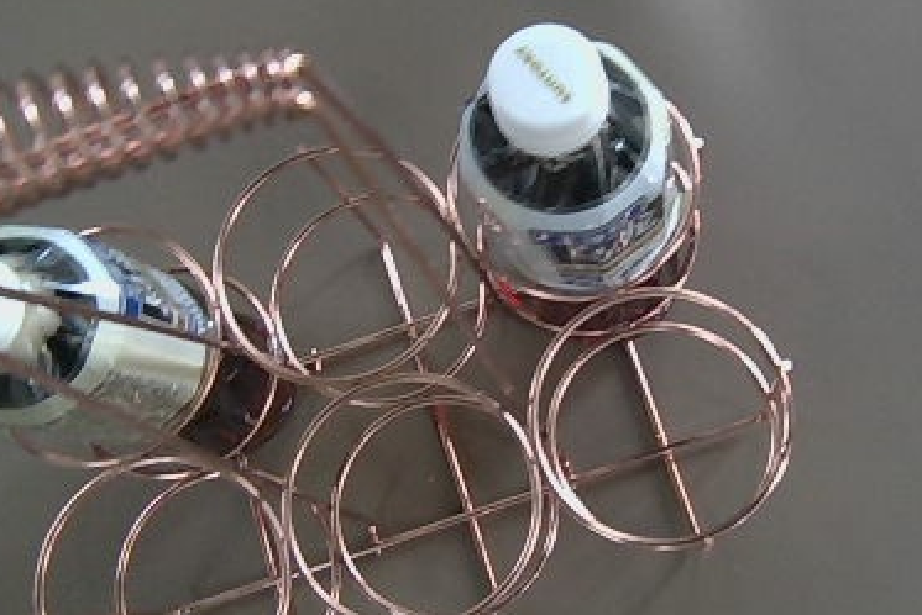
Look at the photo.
Operator: how wide would u say the cap near [545, 70] is
I need it in cm.
Robot: 3.1 cm.
